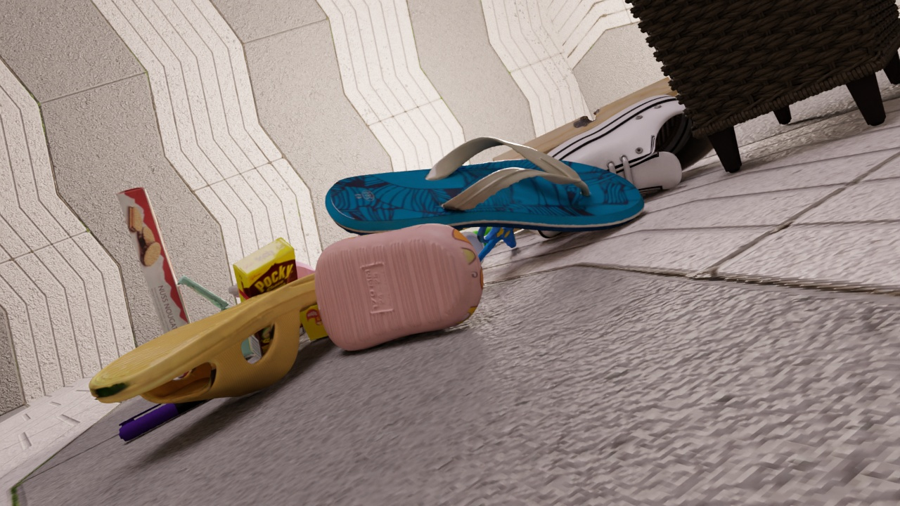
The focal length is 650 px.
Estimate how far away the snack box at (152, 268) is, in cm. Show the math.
Edge pixels: (130, 189), (176, 327)
Actual size parallel to the image plane ≈ 21.1 cm
Apparent size = √((176 - 130)² + (327 - 189)²) = 145 px
Distance = focal length × actual size / apparent size = 650 × 21.1 / 145 = 94.6 cm
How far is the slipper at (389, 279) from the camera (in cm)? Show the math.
Edge pixels: (317, 304), (480, 262)
Actual size parallel to the image plane ≈ 13.8 cm
Apparent size = √((480 - 317)² + (304 - 262)²) = 168 px
Distance = focal length × actual size / apparent size = 650 × 13.8 / 168 = 53.4 cm
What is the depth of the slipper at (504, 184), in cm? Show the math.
Edge pixels: (326, 194), (639, 190)
Actual size parallel to the image plane ≈ 28.2 cm
Apparent size = √((639 - 326)² + (194 - 190)²) = 313 px
Distance = focal length × actual size / apparent size = 650 × 28.2 / 313 = 58.6 cm
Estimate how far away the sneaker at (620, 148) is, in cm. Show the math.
Edge pixels: (557, 159), (674, 96)
Actual size parallel to the image plane ≈ 14.2 cm
Apparent size = √((674 - 557)² + (159 - 96)²) = 133 px
Distance = focal length × actual size / apparent size = 650 × 14.2 / 133 = 69.4 cm
